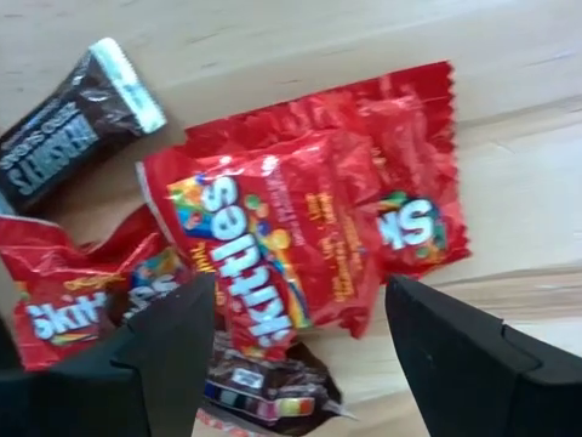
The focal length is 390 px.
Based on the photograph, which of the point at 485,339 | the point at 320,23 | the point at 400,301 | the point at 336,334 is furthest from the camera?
the point at 336,334

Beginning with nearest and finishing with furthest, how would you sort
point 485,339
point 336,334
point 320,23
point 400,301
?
point 485,339 → point 400,301 → point 320,23 → point 336,334

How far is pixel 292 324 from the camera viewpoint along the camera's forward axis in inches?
4.54

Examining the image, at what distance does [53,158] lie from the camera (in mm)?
120

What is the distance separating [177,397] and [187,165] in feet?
0.217

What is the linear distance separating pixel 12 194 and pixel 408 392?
16.6 cm

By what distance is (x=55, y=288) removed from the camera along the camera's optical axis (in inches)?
5.11

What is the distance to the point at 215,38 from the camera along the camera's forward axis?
4.78 inches

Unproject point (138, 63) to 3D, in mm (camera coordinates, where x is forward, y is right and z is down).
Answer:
(124, -49, -50)

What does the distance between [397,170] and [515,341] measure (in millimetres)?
67

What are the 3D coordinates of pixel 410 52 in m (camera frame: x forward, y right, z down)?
(0.123, 0.036, -0.051)

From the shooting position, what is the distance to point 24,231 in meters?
0.128

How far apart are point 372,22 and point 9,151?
121mm

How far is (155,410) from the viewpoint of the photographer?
0.062 m

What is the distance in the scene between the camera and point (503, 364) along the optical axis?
64mm

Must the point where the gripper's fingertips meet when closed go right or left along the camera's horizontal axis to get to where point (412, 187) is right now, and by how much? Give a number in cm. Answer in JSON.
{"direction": "right", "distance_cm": 3.5}

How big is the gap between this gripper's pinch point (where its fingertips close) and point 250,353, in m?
0.032

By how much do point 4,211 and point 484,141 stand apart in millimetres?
163

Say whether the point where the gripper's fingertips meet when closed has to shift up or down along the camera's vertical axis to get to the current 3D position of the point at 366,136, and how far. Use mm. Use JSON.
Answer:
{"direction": "up", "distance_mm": 45}

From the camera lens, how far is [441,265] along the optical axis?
0.445ft

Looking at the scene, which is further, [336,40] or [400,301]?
[336,40]

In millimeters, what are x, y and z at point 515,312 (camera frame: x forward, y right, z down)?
(151, 84, 35)

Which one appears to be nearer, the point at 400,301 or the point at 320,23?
the point at 400,301

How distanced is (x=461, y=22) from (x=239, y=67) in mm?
68

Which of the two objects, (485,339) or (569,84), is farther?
(569,84)

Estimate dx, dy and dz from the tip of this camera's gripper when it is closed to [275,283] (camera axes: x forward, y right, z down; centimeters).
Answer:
(0.5, -0.8, -0.1)

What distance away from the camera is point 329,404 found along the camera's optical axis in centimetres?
14.0
